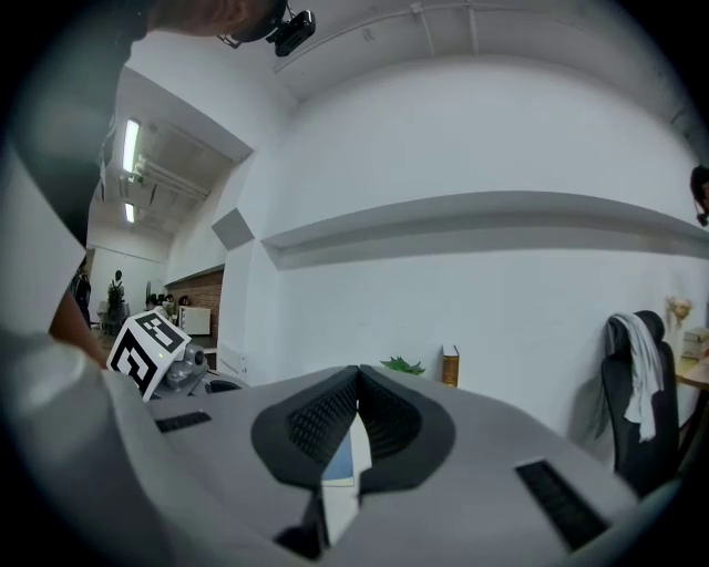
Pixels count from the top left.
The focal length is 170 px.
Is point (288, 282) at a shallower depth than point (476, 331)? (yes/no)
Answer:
No
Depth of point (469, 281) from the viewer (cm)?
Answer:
~57 cm
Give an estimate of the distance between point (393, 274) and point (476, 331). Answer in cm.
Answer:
~40 cm
